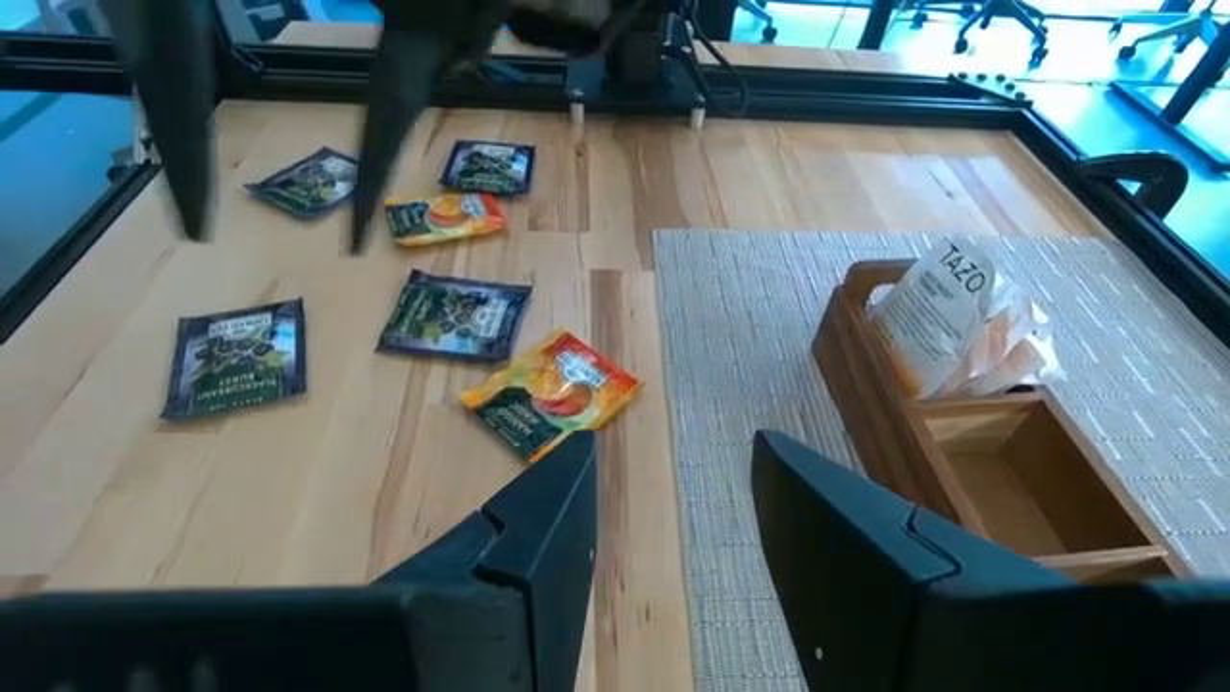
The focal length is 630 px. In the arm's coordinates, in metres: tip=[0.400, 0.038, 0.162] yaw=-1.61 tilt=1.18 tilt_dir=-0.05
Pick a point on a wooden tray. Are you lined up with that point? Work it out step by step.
Wooden tray: at (988, 458)
Spot straight below the gripper: below the image
Gap right in the image ≈ 0.172 m
Gap up in the image ≈ 0.123 m
Image right, in the arm's axes = (cos(yaw), sin(yaw)) = (cos(-1.61), sin(-1.61)) = (-0.039, -0.999)
Image up, in the arm's axes = (-sin(yaw), cos(yaw)) = (0.999, -0.039)
Move = gap right × image right + gap up × image up = 0.172 × (-0.039, -0.999) + 0.123 × (0.999, -0.039) = (0.116, -0.177) m
New position = tip + move = (0.400, 0.038) + (0.116, -0.177) = (0.516, -0.139) m
Distance to move = √(0.116² + (-0.177)²) = 0.212 m
Lined up (within 0.02 m)? 0.212 ≥ 0.02, so no
